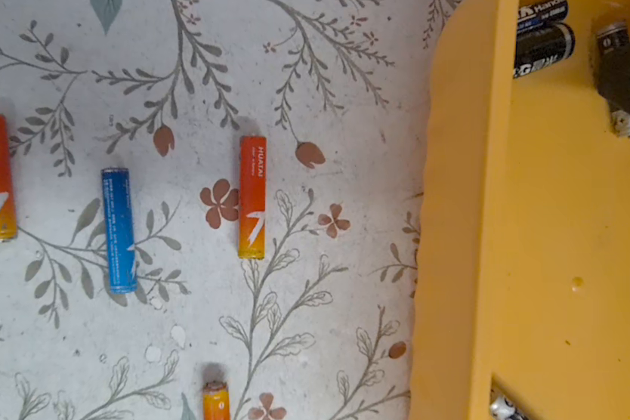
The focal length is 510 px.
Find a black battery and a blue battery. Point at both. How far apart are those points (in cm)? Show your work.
Black battery: at (610, 38), depth: about 20.2 cm
Blue battery: at (120, 230), depth: about 18.7 cm
Difference in the image plane: about 20.5 cm
Depth difference = 20.2 - 18.7 = 1.5 cm
Total distance = sqrt(difference in the image plane^2 + depth difference^2) = sqrt(20.5^2 + 1.5^2) = 20.6 cm
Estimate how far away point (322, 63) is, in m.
0.201
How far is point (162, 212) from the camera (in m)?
0.197
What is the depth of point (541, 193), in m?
0.204
